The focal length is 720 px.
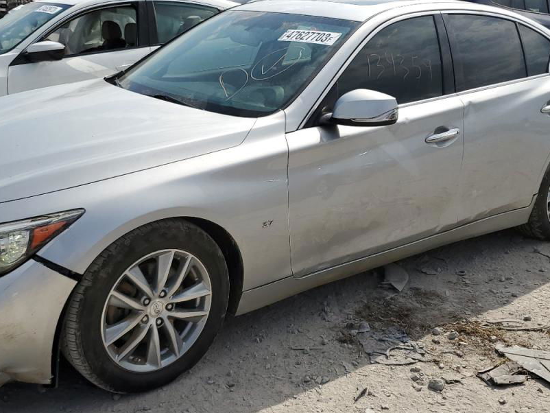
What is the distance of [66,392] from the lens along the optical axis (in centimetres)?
323

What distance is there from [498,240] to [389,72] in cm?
189

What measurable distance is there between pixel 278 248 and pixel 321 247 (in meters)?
0.29

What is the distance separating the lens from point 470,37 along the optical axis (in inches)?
169

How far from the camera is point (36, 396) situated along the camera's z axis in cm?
319

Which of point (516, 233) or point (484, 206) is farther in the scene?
point (516, 233)

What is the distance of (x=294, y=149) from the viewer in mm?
3360

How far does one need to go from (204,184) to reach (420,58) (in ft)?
5.32

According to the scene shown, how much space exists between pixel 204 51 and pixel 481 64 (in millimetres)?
1655

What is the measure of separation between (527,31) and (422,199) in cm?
159

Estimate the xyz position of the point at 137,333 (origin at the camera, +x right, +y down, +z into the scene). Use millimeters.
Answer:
(-589, 541, 3085)

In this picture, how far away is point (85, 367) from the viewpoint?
9.64 ft

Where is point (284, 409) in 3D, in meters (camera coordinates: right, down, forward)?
(0.04, 0.89, 3.18)

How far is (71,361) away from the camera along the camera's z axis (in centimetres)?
294

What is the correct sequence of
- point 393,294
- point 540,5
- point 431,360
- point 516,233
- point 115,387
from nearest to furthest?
1. point 115,387
2. point 431,360
3. point 393,294
4. point 516,233
5. point 540,5

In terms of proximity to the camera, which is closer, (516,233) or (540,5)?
(516,233)

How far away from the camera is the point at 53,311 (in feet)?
9.10

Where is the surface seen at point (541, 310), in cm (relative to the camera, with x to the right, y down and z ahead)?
(153, 59, 418)

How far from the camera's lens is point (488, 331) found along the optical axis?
3913 mm

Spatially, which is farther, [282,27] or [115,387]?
[282,27]

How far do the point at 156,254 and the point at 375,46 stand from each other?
1660 millimetres

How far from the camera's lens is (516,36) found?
4618 mm

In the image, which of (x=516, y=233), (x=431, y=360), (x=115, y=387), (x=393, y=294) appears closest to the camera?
(x=115, y=387)
